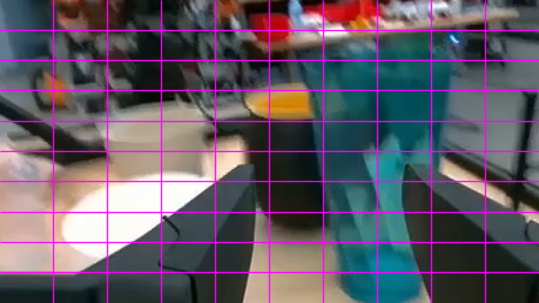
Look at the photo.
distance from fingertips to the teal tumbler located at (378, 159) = 15 cm
